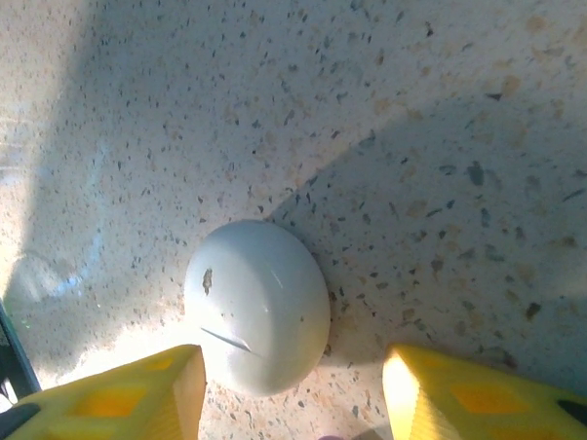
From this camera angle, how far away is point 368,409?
10.0cm

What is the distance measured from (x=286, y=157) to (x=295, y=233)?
0.075 feet

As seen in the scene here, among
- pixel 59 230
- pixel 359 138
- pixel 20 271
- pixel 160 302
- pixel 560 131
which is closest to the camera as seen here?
pixel 560 131

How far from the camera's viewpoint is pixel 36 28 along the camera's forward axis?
23.8cm

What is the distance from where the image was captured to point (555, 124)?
7.2 centimetres

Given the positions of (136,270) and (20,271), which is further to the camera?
(20,271)

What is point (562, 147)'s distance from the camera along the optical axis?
7.1 cm

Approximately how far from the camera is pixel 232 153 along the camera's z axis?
0.422 feet

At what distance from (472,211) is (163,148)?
4.71 inches

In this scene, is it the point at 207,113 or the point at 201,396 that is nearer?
the point at 201,396

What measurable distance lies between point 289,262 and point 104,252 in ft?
0.444

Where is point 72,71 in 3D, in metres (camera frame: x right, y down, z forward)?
(-0.122, -0.082, 0.207)

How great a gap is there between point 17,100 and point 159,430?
29.8cm

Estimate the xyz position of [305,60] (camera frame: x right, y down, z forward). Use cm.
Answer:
(0.3, -4.5, 10.7)

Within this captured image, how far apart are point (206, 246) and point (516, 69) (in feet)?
0.280

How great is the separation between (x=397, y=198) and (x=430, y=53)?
0.033m

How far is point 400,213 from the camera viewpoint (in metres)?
0.092

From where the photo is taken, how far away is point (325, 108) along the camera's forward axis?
0.104 meters

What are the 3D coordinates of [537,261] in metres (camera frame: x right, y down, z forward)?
(0.048, 0.008, 0.075)

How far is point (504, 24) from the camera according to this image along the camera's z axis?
0.076m

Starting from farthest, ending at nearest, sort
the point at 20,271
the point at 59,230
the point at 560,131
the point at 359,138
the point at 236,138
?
the point at 20,271
the point at 59,230
the point at 236,138
the point at 359,138
the point at 560,131

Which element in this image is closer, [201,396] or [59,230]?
[201,396]

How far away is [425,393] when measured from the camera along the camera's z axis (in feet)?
0.219
